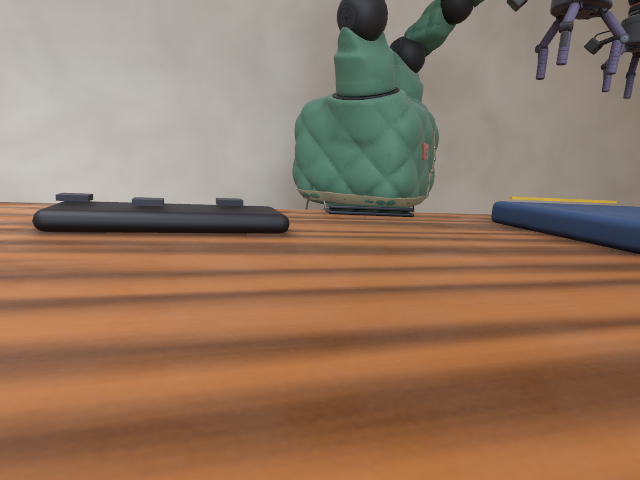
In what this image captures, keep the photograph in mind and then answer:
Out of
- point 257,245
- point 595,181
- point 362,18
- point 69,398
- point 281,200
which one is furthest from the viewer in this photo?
point 595,181

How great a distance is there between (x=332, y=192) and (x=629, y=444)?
0.978m

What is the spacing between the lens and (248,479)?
8.3 cm

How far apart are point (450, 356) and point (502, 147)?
2.390 meters

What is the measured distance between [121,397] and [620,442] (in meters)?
0.126

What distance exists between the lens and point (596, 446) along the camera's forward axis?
0.100m

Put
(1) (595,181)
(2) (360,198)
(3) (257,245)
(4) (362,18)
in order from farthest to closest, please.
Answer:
(1) (595,181) > (2) (360,198) > (4) (362,18) > (3) (257,245)

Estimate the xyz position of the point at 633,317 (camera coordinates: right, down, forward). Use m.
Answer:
(0.150, 0.037, 0.199)

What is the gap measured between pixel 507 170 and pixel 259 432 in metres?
2.485

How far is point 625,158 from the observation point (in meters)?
2.552

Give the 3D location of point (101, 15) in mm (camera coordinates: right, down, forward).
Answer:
(-844, -867, 1601)

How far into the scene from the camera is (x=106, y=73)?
164.2cm

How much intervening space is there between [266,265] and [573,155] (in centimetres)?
269.6

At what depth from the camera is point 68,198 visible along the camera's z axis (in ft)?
1.134

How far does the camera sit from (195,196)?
1830 mm

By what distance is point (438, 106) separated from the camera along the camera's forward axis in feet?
6.906

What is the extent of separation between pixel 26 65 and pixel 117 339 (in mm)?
1886

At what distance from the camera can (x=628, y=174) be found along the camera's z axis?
2585 millimetres

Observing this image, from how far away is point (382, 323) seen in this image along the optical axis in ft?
0.562

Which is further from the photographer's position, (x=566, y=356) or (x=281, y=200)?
(x=281, y=200)

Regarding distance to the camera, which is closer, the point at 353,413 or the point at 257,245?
the point at 353,413

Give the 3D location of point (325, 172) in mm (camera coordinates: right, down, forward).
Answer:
(14, -171, 1051)

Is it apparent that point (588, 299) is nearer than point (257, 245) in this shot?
Yes
